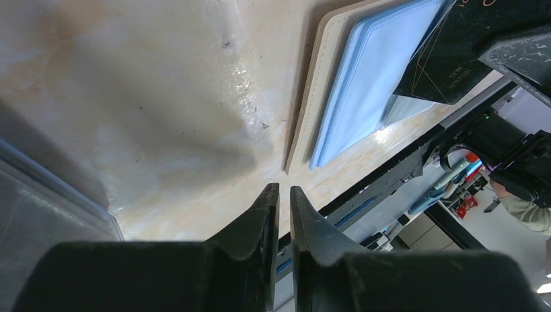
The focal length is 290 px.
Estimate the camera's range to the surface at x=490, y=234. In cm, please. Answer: 426.5 centimeters.
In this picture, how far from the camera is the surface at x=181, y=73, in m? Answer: 0.090 meters from the camera.
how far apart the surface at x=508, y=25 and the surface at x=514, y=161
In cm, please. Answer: Just about 30.9 centimeters.
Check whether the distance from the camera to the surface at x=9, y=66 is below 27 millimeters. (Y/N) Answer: N
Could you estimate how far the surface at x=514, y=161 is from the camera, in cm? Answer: Maybe 37.2 centimeters.
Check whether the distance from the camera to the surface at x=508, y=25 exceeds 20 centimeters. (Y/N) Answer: N
